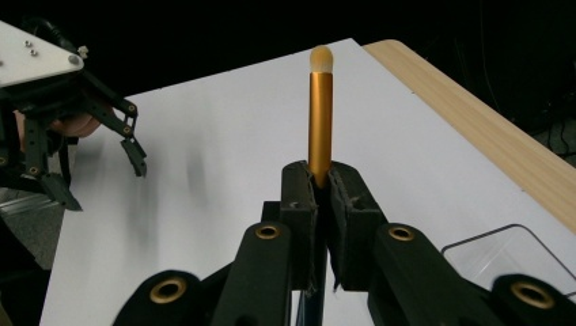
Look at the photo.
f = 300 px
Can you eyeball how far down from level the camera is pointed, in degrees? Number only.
48
